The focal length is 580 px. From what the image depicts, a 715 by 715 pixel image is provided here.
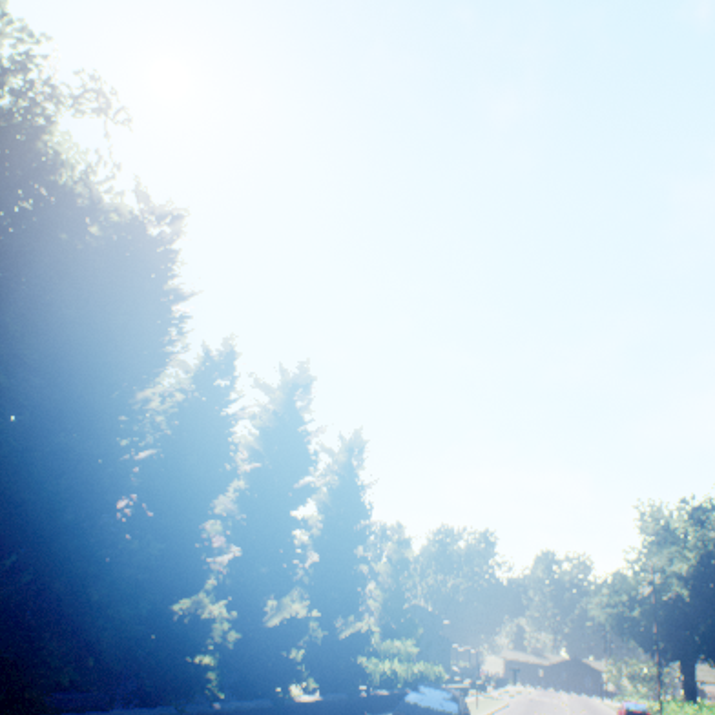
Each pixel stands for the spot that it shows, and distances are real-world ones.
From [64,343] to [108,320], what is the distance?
3.12ft

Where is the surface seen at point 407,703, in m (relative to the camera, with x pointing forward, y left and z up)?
(16.74, -1.48, -10.01)

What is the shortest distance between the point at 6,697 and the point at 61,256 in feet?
28.9

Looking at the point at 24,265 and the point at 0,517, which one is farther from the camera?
the point at 24,265

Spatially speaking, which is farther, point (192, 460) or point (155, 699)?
point (192, 460)

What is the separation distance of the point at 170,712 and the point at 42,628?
3.84 metres

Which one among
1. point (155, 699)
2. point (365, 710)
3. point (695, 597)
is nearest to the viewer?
point (155, 699)

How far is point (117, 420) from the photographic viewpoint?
10948 mm

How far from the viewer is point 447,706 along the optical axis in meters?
16.8

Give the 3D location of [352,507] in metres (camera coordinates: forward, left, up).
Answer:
(24.20, 0.15, -6.29)

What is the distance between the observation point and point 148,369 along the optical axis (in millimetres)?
11949

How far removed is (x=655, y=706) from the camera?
179 ft

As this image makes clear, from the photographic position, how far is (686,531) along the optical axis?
220 feet

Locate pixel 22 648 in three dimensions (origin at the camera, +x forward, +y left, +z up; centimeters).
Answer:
(863, 487, -426)

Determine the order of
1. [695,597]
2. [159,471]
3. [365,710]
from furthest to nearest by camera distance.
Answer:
[695,597], [365,710], [159,471]

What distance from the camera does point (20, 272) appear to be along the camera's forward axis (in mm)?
13888

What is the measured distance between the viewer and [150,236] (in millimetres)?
12610

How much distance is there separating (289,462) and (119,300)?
28.2 feet

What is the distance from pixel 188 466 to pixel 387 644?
93.1 feet

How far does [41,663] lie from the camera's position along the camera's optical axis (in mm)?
8472

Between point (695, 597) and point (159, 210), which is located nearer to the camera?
point (159, 210)

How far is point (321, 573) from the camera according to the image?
2269 cm

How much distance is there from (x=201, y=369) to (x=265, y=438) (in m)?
4.48
